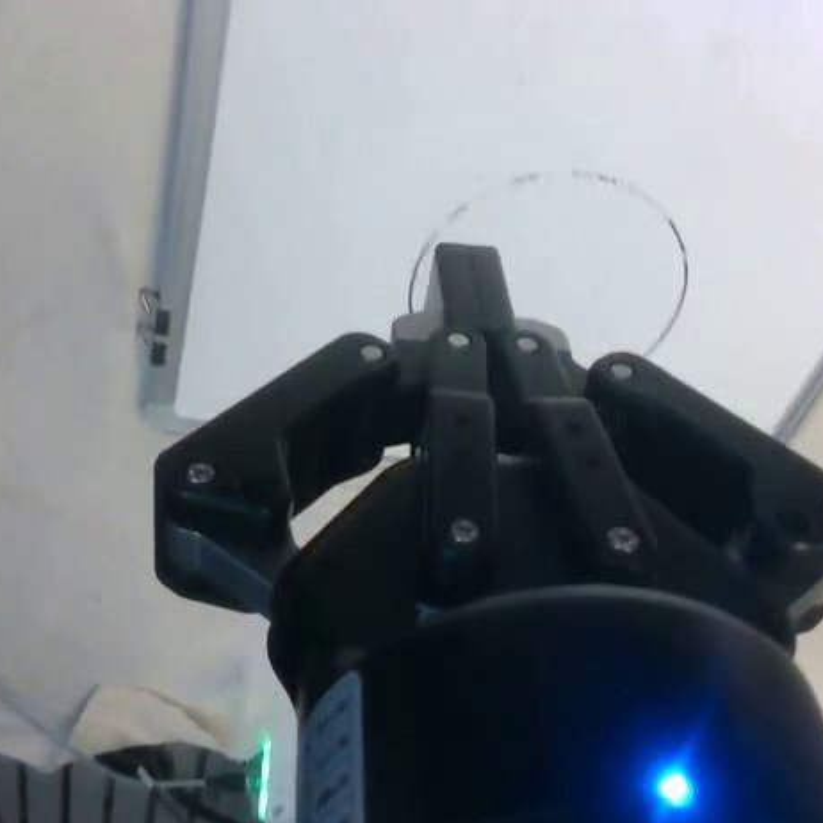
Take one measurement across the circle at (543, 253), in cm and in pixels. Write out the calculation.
Real size: about 14.3 cm
Edges: (442, 222), (684, 297)
Size in the image = sqrt((684 - 442)^2 + (297 - 222)^2) = 253 px
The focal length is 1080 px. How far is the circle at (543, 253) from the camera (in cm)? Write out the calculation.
Depth = focal length * real size / size in the image = 1080 * 14.3 / 253 = 61.0 cm
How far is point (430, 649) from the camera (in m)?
0.120
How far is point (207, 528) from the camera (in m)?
0.161
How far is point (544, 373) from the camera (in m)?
0.178
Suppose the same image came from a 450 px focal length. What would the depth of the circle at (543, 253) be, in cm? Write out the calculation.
Depth = focal length * real size / size in the image = 450 * 14.3 / 253 = 25.4 cm
